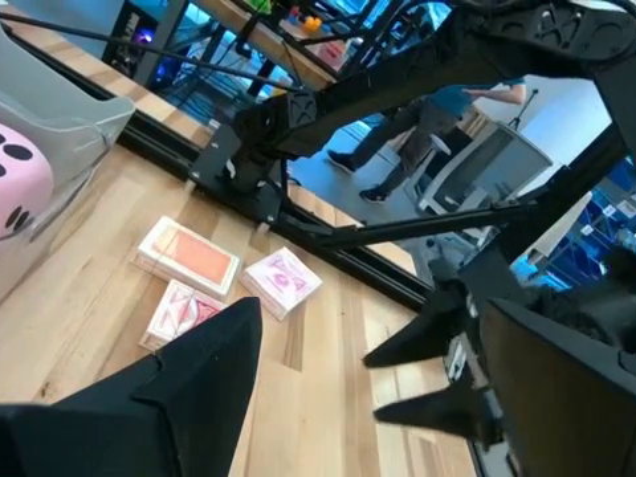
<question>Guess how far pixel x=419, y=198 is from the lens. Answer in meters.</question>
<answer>2.608 meters</answer>
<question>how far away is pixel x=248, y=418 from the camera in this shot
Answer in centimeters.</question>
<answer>35.2 centimeters</answer>
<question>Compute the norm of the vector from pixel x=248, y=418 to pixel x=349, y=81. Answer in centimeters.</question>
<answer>34.6 centimeters</answer>
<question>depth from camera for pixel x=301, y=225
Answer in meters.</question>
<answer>0.601 meters</answer>
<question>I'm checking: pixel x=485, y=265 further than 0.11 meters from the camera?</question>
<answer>yep</answer>
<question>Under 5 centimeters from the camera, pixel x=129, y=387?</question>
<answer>nope</answer>
